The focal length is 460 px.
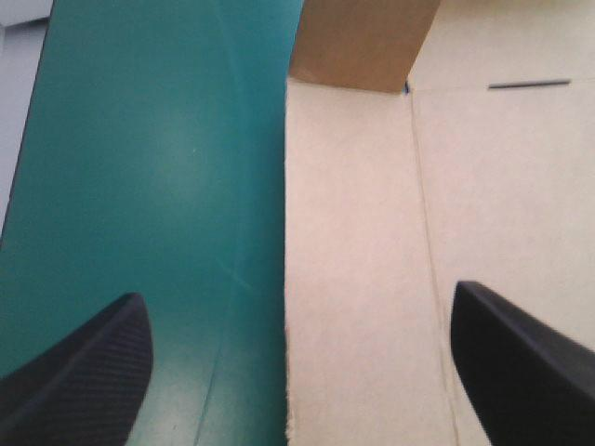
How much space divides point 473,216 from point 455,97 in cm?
10.2

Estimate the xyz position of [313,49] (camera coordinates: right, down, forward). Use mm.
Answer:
(15, -113, 346)

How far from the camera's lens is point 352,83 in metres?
0.370

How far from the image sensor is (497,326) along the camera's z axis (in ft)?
0.309

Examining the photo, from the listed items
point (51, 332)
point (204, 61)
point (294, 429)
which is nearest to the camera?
point (294, 429)

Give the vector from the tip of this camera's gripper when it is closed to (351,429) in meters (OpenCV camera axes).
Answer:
(0.033, 0.106, 0.158)

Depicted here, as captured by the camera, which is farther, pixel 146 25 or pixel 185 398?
pixel 146 25

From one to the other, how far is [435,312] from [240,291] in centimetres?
13.4

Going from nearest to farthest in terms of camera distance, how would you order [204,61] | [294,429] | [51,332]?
[294,429] < [51,332] < [204,61]

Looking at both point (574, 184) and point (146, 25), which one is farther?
point (146, 25)

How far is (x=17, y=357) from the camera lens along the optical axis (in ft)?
1.098

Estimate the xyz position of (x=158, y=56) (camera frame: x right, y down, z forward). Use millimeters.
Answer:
(-126, -135, 431)

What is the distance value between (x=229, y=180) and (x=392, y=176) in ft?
0.419

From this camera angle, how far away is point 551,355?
0.081 m

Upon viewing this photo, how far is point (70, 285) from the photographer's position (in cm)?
35.0

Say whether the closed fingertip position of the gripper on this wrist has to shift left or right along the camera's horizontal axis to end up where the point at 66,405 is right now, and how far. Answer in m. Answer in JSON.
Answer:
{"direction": "left", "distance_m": 0.041}

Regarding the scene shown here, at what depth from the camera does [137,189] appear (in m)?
0.376

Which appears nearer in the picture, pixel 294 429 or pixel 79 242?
pixel 294 429

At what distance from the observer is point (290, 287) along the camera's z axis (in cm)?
31.8

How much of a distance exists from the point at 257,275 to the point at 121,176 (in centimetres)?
14.8

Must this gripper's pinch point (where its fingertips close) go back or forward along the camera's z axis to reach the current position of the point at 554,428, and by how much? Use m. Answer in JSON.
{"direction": "back", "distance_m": 0.044}

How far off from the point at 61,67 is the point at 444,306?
0.401m

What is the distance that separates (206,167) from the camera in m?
0.374

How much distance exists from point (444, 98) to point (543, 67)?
0.081 meters

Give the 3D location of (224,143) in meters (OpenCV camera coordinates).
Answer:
(-0.058, -0.047, 0.381)

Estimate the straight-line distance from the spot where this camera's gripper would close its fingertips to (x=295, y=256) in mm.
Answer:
208

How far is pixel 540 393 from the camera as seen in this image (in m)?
0.080
